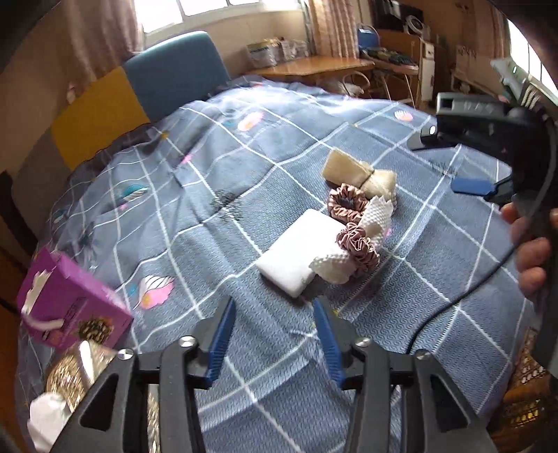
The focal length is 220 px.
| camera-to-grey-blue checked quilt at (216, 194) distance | 325 mm |
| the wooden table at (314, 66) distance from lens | 728 mm |
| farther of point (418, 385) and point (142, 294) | point (142, 294) |
